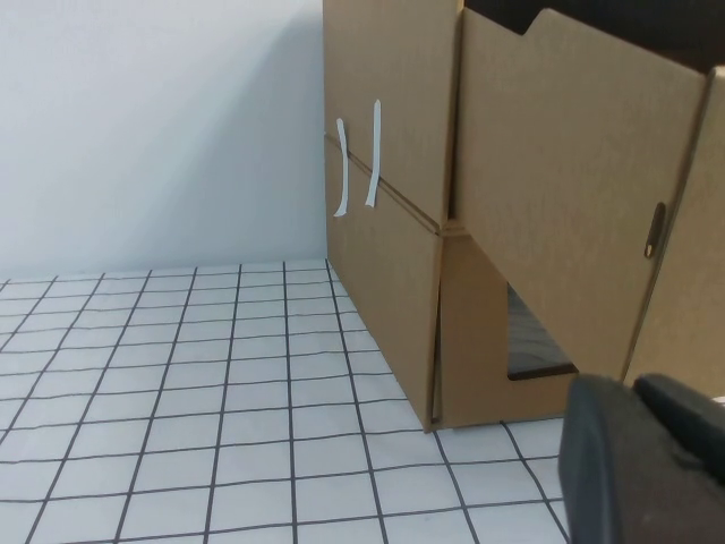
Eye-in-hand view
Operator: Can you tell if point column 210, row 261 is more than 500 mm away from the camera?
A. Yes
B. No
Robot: A.
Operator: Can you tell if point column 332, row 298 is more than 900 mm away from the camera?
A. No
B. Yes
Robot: A.
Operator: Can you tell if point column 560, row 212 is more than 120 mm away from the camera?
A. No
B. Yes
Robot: B.
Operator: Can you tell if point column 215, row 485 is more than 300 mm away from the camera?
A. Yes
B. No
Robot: A.
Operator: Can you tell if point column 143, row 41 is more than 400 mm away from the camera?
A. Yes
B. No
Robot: A.
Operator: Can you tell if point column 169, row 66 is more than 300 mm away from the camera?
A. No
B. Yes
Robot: B.
